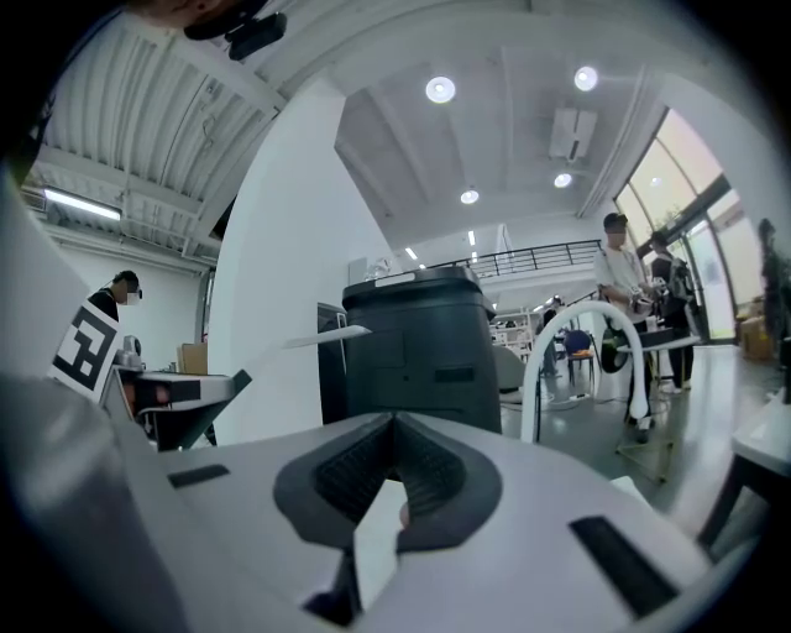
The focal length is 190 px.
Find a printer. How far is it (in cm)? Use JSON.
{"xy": [420, 346], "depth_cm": 55.9}
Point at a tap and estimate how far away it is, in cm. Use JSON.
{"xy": [540, 345], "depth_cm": 18.6}
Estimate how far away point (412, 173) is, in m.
4.328
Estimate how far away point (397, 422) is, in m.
0.097
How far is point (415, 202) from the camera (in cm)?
519.8
